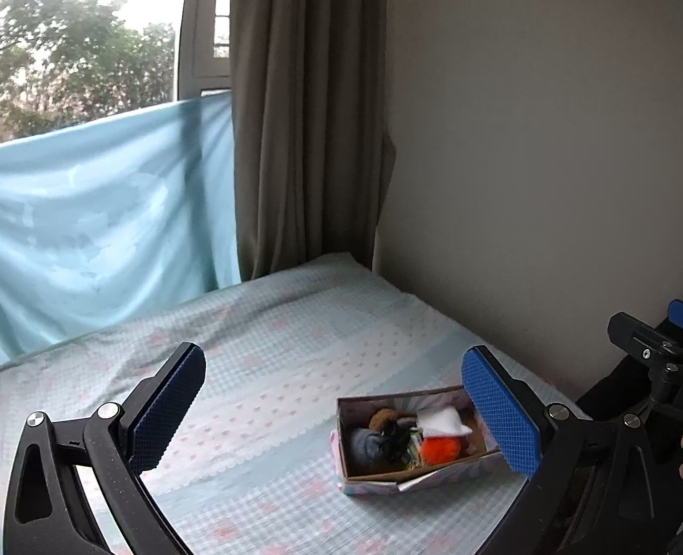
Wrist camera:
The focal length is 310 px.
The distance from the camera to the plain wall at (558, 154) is 61 centimetres.
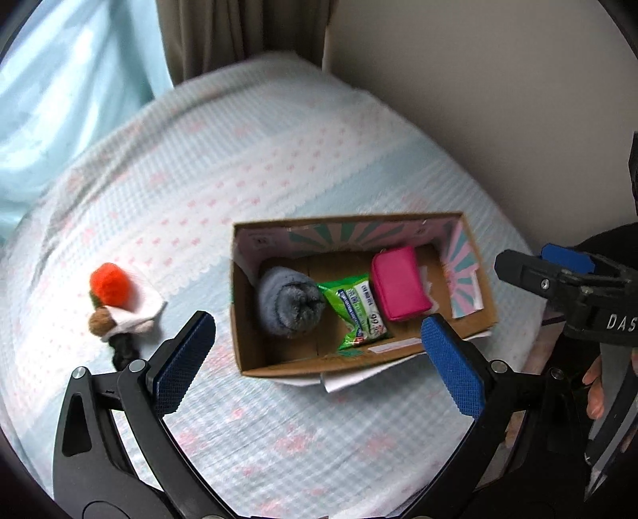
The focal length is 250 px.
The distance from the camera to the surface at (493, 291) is 37 centimetres.
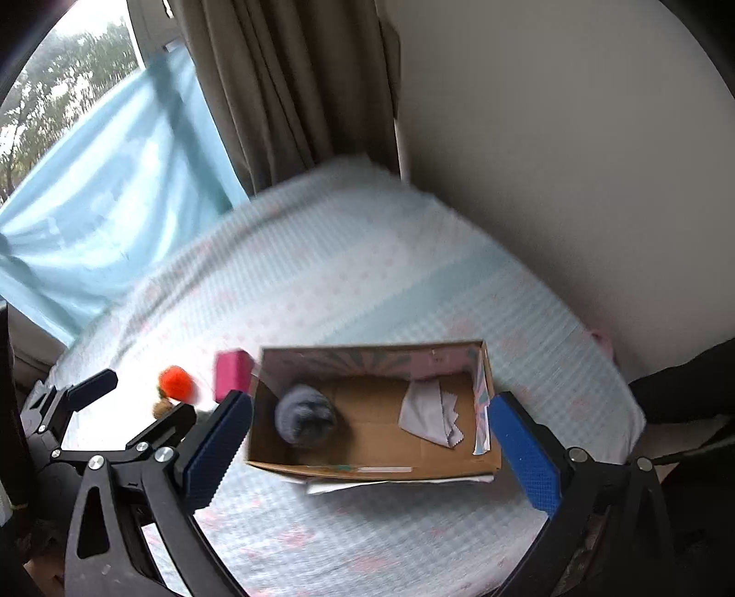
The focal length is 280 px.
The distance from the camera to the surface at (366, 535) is 31 centimetres.
